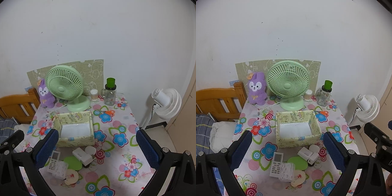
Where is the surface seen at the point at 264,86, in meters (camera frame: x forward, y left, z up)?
(0.592, 0.197, 0.082)

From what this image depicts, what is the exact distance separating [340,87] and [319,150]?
58.9 centimetres

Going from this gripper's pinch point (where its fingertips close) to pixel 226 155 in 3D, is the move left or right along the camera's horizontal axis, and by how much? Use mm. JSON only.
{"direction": "left", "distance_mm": 49}

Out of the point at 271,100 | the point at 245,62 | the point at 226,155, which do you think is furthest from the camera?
the point at 271,100

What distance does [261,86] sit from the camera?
57.6 centimetres

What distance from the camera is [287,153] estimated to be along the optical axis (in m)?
0.379

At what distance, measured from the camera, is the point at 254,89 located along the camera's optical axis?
56.9cm

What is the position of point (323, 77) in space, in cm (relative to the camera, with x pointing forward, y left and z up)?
(68.2, -23.0, 16.2)

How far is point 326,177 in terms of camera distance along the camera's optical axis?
280 millimetres

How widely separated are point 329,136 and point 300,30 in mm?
582

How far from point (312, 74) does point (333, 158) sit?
2.102ft

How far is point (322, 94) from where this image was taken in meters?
0.607

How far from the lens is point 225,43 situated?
0.409 m

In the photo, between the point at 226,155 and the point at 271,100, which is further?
the point at 271,100

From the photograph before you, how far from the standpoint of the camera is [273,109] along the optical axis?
23.65 inches

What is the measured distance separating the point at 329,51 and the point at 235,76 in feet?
2.290

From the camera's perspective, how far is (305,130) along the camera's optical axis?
485 mm

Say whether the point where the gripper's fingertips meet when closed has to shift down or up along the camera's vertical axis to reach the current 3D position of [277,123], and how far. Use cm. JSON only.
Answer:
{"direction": "down", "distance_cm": 6.8}

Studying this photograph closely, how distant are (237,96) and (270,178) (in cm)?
62.3

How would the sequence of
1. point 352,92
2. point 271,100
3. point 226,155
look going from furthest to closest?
1. point 352,92
2. point 271,100
3. point 226,155

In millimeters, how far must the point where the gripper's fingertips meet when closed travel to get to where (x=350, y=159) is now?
93

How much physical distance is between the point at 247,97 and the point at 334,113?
0.684m

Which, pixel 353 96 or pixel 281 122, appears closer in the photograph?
pixel 281 122

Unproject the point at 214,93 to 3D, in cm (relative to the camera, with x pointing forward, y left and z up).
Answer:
(57.8, 68.2, 5.9)

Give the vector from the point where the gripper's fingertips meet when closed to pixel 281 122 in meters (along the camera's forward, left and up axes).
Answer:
(0.363, 0.058, -0.088)

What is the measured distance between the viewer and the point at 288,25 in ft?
1.409
